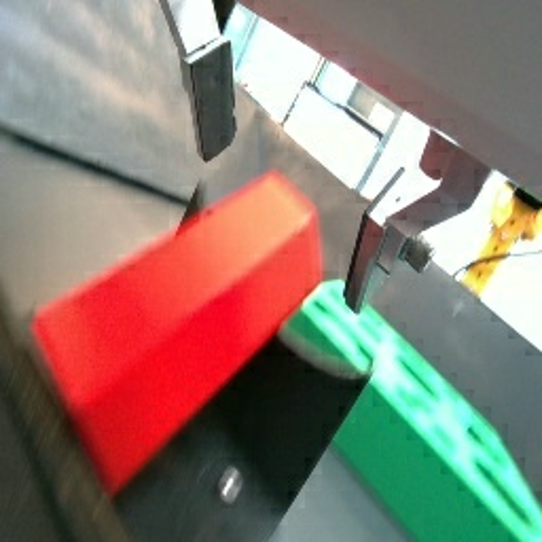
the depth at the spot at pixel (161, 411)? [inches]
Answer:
4.0 inches
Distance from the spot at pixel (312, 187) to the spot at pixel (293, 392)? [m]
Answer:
0.504 meters
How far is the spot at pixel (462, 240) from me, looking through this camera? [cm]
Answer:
159.8 centimeters
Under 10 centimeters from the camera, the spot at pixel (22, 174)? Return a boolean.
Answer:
false
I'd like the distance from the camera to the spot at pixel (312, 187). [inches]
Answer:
24.7 inches
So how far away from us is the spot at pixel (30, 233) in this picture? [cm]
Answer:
19.7 centimeters
